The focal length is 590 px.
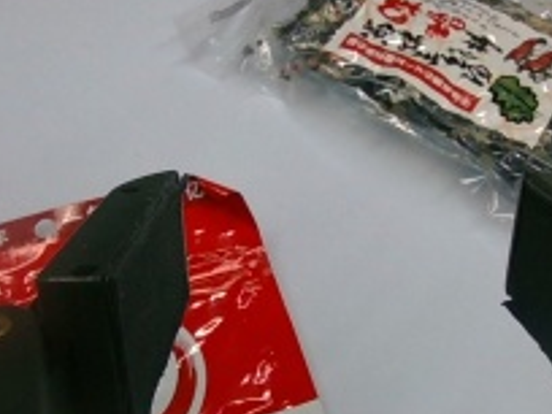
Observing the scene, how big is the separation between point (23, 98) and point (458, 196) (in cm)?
21.4

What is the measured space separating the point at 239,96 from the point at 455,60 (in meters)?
0.115

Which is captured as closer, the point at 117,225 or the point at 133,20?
the point at 117,225

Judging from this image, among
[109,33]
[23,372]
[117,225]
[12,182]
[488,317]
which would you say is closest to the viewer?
[23,372]

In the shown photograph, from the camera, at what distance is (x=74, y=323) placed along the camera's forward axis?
0.251ft

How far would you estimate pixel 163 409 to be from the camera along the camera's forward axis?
202mm

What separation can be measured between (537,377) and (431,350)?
0.143ft

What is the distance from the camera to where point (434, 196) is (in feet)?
0.905

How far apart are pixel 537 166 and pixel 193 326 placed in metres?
0.173

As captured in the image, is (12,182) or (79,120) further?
(79,120)

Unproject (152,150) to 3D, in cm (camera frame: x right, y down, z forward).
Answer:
(-5.7, -2.6, 28.0)

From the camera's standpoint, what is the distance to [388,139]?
296 millimetres

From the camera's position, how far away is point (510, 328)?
9.29 inches

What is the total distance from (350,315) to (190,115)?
0.423 ft

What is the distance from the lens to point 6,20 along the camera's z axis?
12.88 inches

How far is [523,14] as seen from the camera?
34.7 cm

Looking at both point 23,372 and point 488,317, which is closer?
point 23,372

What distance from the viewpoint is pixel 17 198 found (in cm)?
25.7

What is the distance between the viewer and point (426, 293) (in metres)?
0.243

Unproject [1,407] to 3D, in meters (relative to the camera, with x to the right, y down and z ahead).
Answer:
(-0.029, 0.021, 0.062)

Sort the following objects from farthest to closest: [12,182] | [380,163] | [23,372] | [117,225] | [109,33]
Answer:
[109,33], [380,163], [12,182], [117,225], [23,372]

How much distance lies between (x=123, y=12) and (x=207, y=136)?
10.4cm

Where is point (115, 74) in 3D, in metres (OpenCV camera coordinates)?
(-0.081, -0.067, 0.308)
